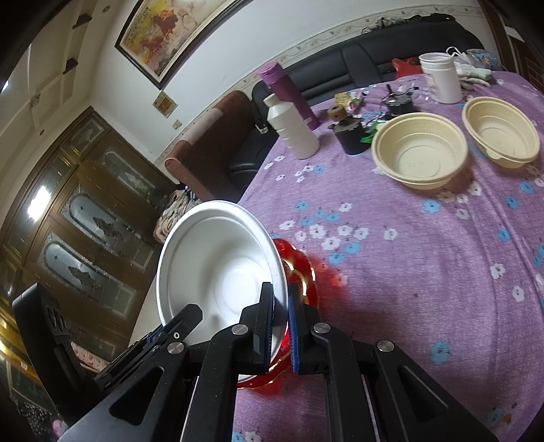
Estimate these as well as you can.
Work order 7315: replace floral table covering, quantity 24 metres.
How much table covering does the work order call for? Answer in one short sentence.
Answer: It calls for 24 metres.
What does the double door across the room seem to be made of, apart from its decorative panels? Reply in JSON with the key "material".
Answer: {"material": "wood"}
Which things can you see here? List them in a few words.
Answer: Table, bowls, bottles, sofa, framed picture, door, black gripper
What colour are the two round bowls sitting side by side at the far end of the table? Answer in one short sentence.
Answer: They are cream.
Is the bowl at [221, 268] or the purple flask at [289, 91] the nearer one?
Answer: the bowl
